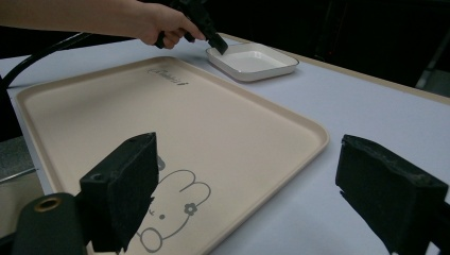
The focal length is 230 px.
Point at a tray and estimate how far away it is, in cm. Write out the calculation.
Position in the image: (251, 61)
Opposite edges: (215, 66), (292, 57)
Span in pixels = √((292 − 215)² + (66 − 57)²) = 78 px
Physical span ≈ 16.6 cm
Depth = focal length × physical span / span in pixels = 230 × 16.6 / 78 = 48.9 cm
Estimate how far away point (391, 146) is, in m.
0.28
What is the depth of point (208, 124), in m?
0.30
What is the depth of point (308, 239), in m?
0.18
